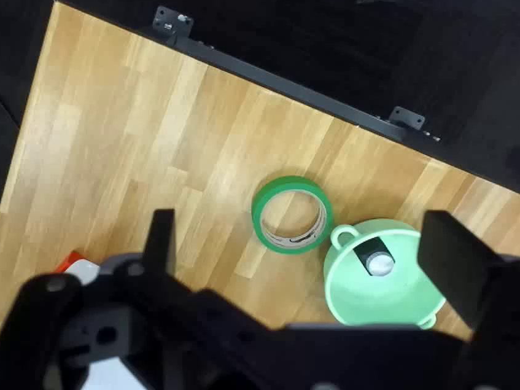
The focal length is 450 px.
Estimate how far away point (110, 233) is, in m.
0.605
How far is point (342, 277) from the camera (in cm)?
61.7
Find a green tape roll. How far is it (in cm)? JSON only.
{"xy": [302, 243], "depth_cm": 57.9}
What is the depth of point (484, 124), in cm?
134.5
